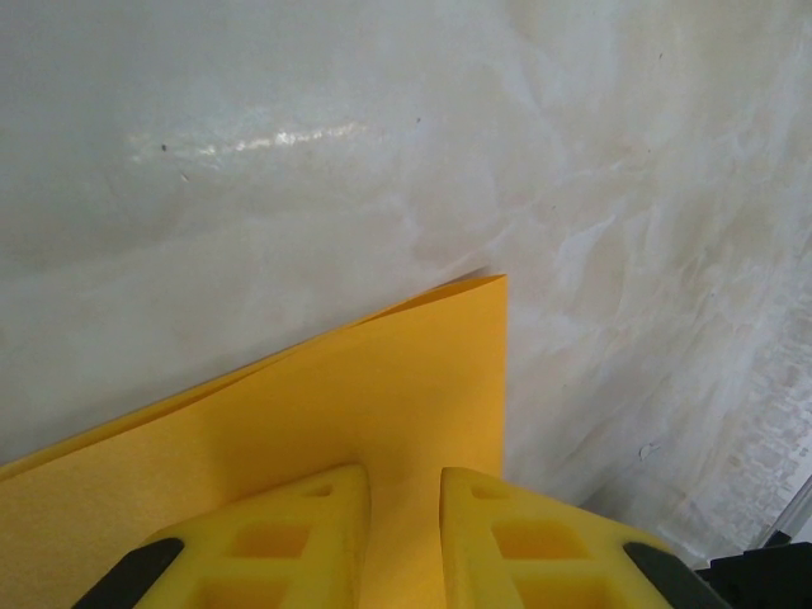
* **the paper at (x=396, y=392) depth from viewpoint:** 9.0 centimetres
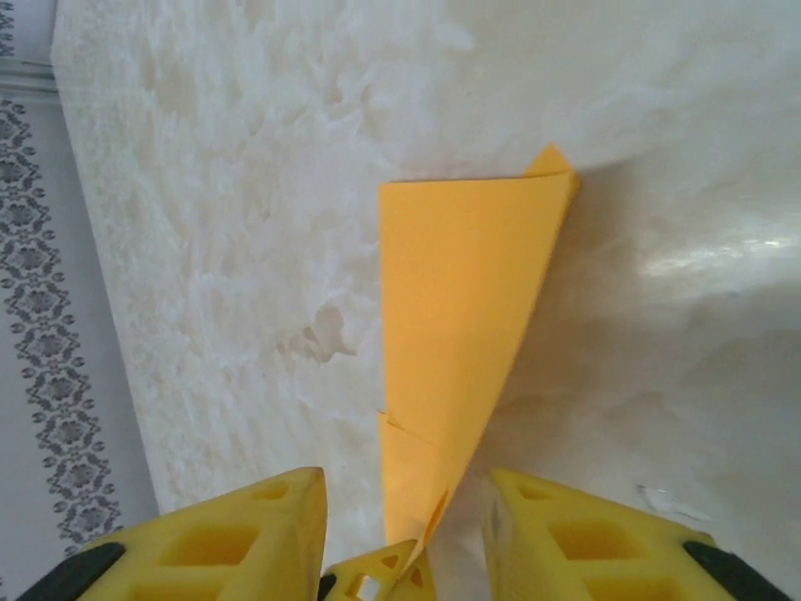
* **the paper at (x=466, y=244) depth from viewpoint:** 16.4 centimetres
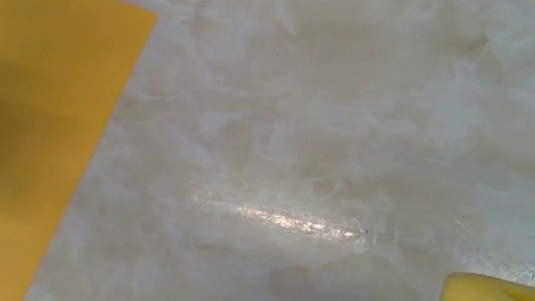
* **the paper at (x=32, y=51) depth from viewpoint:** 29.0 centimetres
